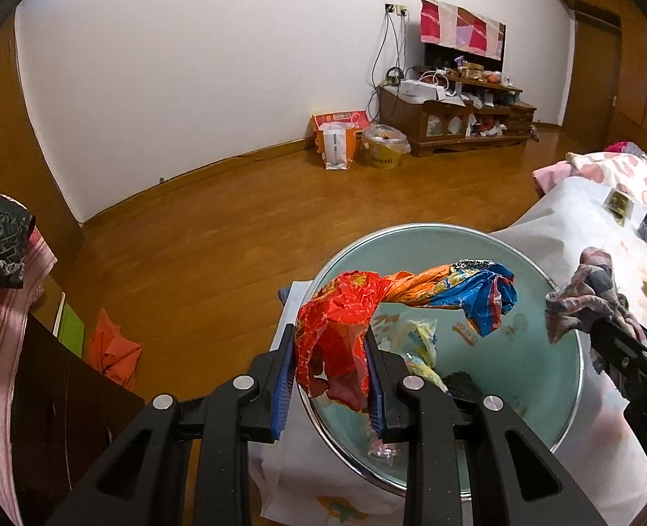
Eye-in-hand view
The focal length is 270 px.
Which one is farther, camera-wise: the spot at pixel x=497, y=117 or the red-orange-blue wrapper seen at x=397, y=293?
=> the spot at pixel x=497, y=117
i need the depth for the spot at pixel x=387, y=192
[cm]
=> 134.0 centimetres
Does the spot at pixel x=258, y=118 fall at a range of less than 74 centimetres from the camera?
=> no
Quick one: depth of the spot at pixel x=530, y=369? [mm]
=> 184 millimetres
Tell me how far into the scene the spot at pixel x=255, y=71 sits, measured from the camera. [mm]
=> 1307 millimetres
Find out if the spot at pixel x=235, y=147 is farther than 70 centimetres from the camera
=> yes
